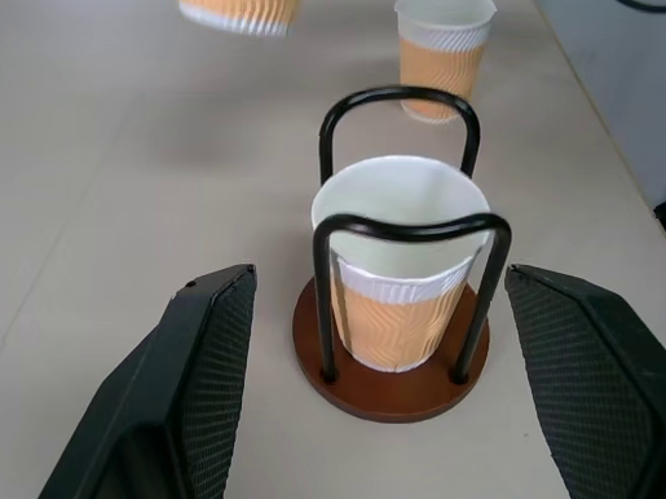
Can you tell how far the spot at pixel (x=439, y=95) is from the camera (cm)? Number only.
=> 21.0
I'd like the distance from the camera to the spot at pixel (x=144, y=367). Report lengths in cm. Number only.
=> 6.7
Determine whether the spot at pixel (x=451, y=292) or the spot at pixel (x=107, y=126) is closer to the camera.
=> spot at pixel (x=451, y=292)
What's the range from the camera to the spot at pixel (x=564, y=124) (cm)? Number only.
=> 38.9
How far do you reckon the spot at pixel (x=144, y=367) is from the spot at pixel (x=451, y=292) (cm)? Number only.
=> 15.4
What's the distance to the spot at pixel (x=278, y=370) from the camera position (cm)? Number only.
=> 26.4
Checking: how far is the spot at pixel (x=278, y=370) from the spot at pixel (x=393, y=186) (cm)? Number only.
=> 11.2
